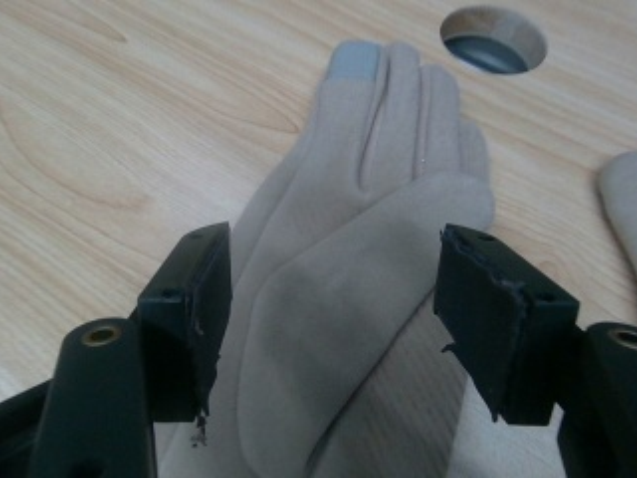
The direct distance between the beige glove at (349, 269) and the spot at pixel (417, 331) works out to 2.4 cm.
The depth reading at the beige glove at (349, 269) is 11.4 cm.
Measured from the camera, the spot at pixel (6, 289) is 13.7 cm away.
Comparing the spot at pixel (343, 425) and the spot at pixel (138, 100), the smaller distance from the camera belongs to the spot at pixel (343, 425).
